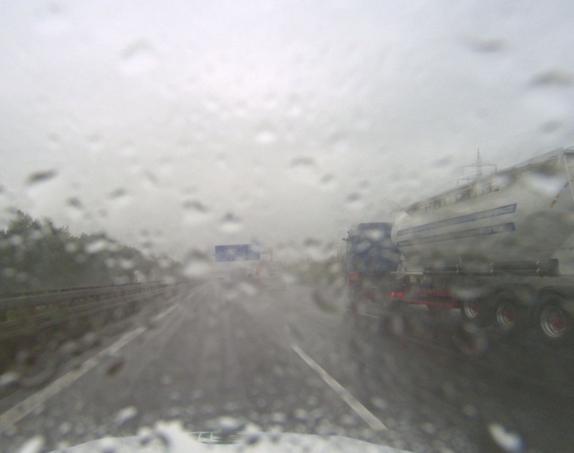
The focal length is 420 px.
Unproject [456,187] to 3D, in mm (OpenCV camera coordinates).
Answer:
(4351, -933, 12470)

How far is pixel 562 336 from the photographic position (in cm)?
852

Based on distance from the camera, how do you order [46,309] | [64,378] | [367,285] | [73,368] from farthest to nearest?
[367,285], [46,309], [73,368], [64,378]

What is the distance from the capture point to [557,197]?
891 cm

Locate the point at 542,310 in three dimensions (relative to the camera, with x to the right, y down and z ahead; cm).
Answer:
(490, 172, 925)

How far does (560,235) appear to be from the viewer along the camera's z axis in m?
9.06

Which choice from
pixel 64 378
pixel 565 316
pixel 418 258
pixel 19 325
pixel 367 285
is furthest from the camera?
pixel 367 285

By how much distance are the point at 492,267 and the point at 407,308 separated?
4.75 meters

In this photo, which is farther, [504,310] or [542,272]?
[504,310]

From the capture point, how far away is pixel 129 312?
16.2 meters

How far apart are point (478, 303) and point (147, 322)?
9.53 metres

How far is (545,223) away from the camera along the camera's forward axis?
930 cm

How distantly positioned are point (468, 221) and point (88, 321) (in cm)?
1049

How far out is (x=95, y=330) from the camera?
1135 centimetres

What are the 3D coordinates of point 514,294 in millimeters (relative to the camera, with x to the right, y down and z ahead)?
(4770, 1526, 10068)

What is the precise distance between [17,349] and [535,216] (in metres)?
10.8

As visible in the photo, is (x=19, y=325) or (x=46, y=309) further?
(x=46, y=309)

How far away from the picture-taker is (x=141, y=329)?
11.4 meters

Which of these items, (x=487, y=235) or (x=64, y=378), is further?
(x=487, y=235)

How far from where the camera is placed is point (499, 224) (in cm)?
1037

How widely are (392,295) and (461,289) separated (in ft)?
8.39

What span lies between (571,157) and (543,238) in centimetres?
174

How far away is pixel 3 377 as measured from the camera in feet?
19.2
